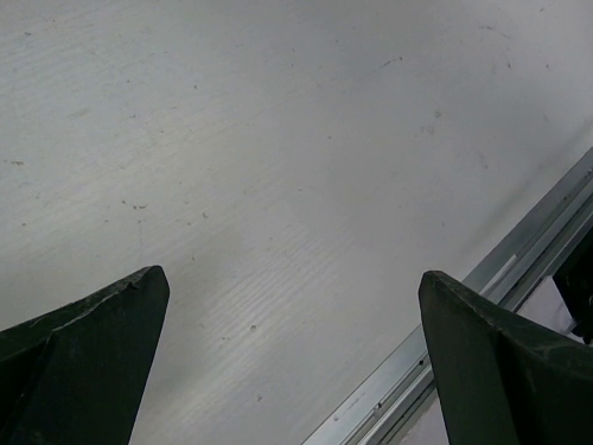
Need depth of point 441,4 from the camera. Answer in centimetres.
I'd say 35.7 centimetres.

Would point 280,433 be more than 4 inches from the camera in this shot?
Yes

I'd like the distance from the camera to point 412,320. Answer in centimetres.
Around 30.0 centimetres.

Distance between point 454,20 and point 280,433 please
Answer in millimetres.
It's about 322 millimetres.

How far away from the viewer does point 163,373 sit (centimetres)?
It's roughly 23.0 centimetres from the lens.

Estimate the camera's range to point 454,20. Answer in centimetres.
36.0 centimetres.

